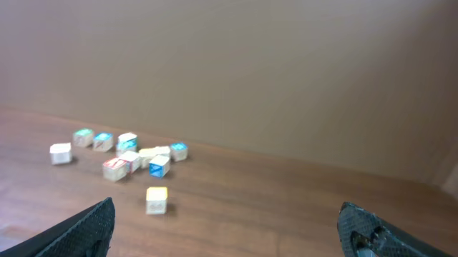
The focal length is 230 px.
width of the white picture cube seen at (156, 192)?
Options: 9 millimeters | 17 millimeters | 31 millimeters
31 millimeters
Distance of the tree cube seen at (159, 163) relative to the baseball cube seen at (83, 135)?
Options: 102 millimeters | 213 millimeters
213 millimeters
What depth does the camera see the baseball cube seen at (83, 135) at?
Options: 531 millimeters | 254 millimeters
531 millimeters
